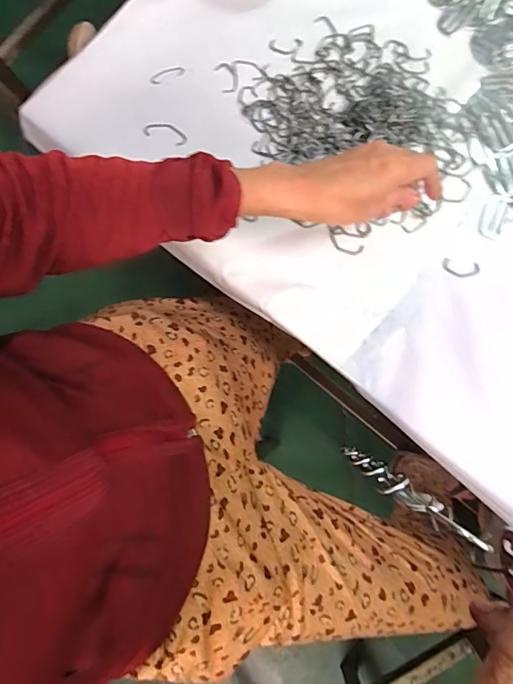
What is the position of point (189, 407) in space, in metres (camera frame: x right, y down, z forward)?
(-0.067, 0.063, 0.460)

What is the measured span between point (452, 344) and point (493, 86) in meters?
0.281

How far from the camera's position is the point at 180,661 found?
0.433m

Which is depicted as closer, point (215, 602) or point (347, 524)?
point (215, 602)

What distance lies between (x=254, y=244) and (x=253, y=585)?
317 millimetres

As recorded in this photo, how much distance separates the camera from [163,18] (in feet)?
1.524

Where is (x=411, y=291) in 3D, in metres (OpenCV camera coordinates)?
(0.149, -0.050, 0.411)

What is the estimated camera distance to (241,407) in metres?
0.514

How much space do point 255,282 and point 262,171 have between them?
12.2 centimetres

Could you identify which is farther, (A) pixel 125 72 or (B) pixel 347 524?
(B) pixel 347 524

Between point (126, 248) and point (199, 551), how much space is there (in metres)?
0.269

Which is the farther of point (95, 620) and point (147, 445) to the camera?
point (147, 445)

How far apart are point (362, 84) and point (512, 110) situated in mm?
158

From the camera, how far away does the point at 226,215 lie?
329 mm

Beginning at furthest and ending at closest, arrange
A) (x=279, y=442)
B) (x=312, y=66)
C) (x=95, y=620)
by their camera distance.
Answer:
(x=279, y=442) → (x=312, y=66) → (x=95, y=620)

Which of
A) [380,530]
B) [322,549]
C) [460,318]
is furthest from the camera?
[380,530]

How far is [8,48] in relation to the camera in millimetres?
991

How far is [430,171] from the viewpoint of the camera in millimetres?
344

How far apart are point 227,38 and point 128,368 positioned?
37.3 centimetres

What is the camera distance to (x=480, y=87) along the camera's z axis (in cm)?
42.4

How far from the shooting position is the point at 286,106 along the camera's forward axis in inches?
17.51

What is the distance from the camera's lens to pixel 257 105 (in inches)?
17.61

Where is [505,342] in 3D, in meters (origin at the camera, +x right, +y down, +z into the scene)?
(0.229, -0.001, 0.395)
